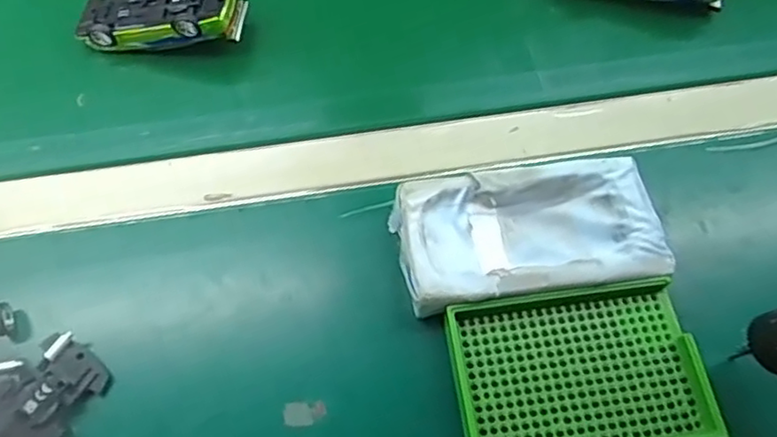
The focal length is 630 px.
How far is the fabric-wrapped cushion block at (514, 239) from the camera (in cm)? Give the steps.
Opposite edges: (399, 255), (655, 210)
Actual size ≈ 16.8 cm
Apparent size = √((655 − 399)² + (255 − 210)²) = 260 px
Depth = focal length × actual size / apparent size = 630 × 16.8 / 260 = 40.7 cm
